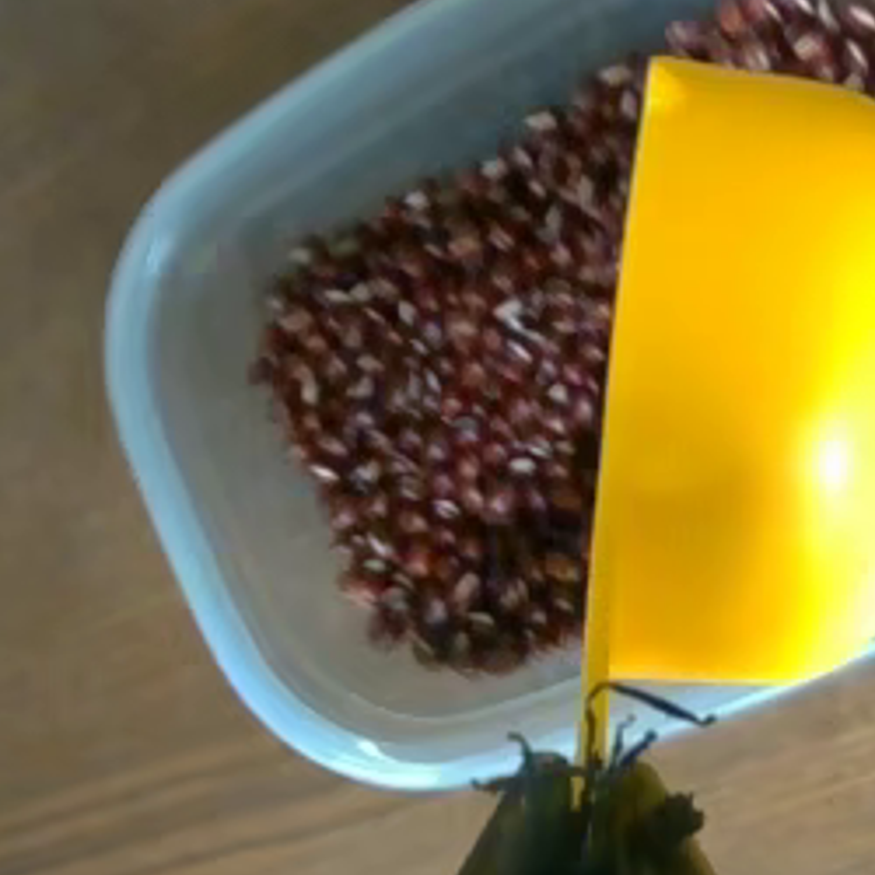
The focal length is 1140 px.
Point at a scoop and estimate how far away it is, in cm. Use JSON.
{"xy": [775, 400], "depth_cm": 11.2}
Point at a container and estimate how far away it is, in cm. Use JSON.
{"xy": [411, 103], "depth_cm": 18.9}
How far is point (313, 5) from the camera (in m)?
0.265
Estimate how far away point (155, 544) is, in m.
0.285
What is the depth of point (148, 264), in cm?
19.5
